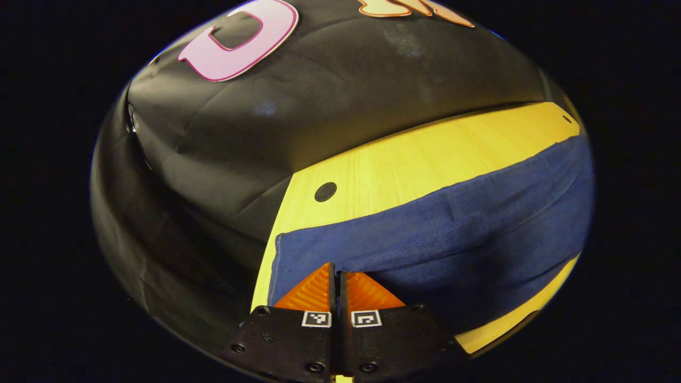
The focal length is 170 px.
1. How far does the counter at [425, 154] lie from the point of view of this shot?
11.3 inches.
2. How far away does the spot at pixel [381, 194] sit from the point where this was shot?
11.0 inches.
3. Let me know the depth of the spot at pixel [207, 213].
19.9 inches.
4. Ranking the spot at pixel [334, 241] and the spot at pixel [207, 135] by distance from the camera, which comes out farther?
The spot at pixel [207, 135].
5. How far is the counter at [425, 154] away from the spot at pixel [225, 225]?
27.6 inches.
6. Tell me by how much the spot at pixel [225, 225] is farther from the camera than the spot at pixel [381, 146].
6.8 inches.
